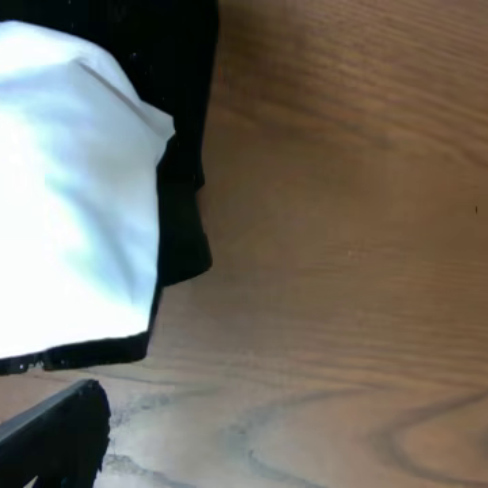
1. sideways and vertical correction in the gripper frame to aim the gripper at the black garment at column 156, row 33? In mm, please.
The alignment correction needed for the black garment at column 156, row 33 in the end effector's frame is 89 mm to the left and 71 mm up.
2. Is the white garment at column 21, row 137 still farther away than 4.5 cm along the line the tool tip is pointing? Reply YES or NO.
YES
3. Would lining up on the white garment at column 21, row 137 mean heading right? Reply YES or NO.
NO
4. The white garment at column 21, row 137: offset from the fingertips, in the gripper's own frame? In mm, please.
The fingertips will meet the white garment at column 21, row 137 after a gripper-frame move of 117 mm to the left, 33 mm up and 109 mm forward.
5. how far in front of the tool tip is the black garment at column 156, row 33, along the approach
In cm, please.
To be level with the black garment at column 156, row 33, the gripper must still advance 21.5 cm.
